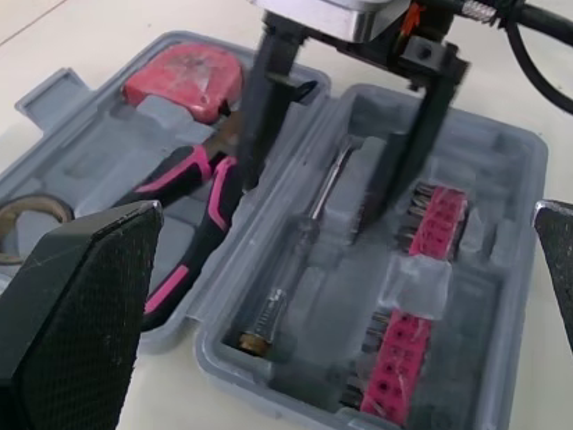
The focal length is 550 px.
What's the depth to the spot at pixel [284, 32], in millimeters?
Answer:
The depth is 207 millimeters.
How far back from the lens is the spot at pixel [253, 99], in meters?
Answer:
0.229 meters.
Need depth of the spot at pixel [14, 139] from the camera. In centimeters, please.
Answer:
It's about 30.7 centimeters away.
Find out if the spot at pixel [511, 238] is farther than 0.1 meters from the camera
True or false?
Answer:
True
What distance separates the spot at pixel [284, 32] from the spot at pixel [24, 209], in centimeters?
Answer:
Somewhere around 15.5 centimeters.
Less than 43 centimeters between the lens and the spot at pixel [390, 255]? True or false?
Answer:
True
